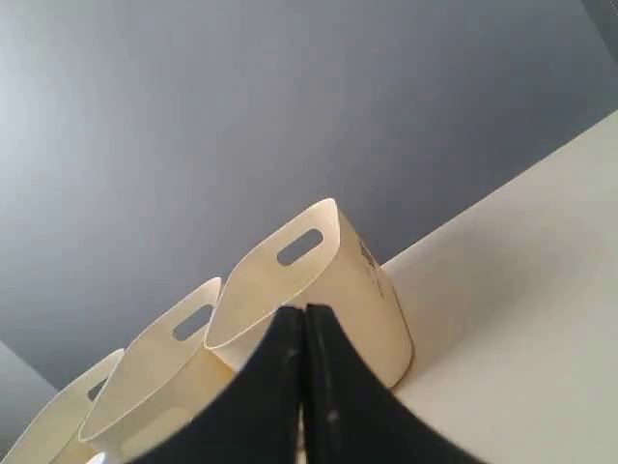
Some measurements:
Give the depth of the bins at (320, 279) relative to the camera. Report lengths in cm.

42.0 centimetres

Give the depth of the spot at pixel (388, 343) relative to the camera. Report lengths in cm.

46.0 centimetres

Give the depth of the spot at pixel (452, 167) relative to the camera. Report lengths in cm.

95.0 centimetres

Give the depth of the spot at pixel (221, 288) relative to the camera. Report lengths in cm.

61.6 centimetres

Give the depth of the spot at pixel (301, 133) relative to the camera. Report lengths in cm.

94.3 centimetres

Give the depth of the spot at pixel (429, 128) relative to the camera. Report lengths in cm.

92.8 centimetres

